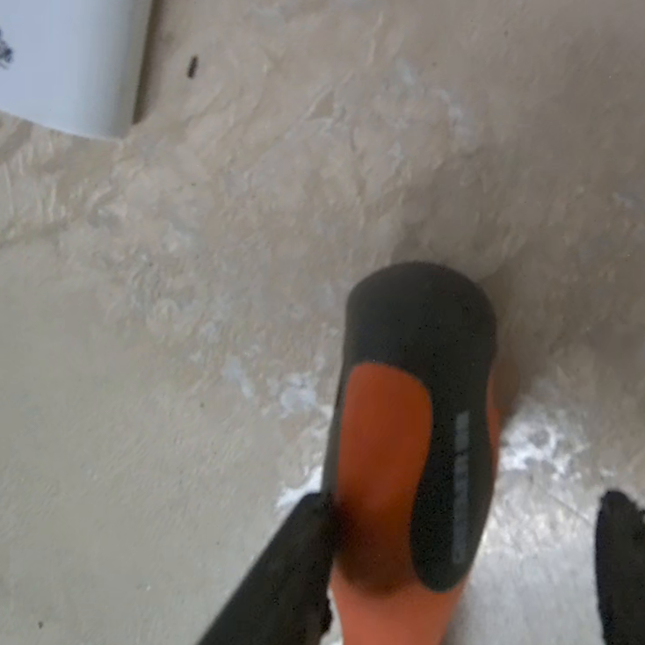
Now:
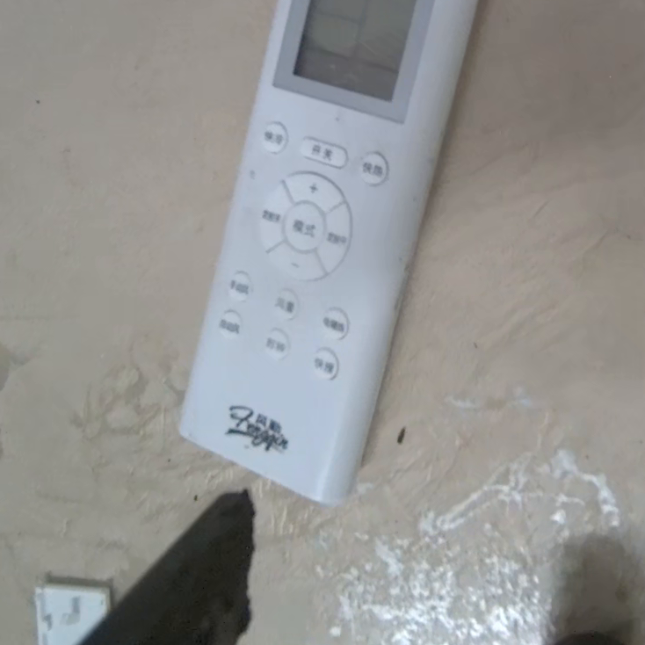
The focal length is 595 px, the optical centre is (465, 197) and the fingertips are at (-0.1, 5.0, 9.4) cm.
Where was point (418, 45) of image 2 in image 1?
out of view
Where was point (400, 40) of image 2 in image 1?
out of view
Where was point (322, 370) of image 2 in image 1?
out of view
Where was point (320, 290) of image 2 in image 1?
out of view
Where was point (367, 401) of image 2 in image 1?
out of view
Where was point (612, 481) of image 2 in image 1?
[467, 93]
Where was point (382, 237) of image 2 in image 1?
out of view
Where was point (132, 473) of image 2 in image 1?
out of view
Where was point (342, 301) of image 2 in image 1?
out of view
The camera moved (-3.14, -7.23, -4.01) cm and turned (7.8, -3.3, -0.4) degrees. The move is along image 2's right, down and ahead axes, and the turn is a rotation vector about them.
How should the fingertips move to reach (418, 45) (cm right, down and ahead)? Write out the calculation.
In image 1: out of view, so can't triangulate
Estimated depth ≈ 15.2 cm
Right of the camera ≈ -1.2 cm
Down from the camera ≈ -3.6 cm
From the fingertips = (right, down, depth) - fingertips = (-1.2, -3.6, 15.2) - (-0.1, 5.0, 9.4) = (-1.1, -8.6, 5.8) cm
Between the fingers? no
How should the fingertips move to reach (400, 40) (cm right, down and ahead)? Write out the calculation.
In image 1: out of view, so can't triangulate
Estimated depth ≈ 15.3 cm
Right of the camera ≈ -1.7 cm
Down from the camera ≈ -3.8 cm
From the fingertips = (right, down, depth) - fingertips = (-1.7, -3.8, 15.3) - (-0.1, 5.0, 9.4) = (-1.6, -8.8, 5.9) cm
Between the fingers? no
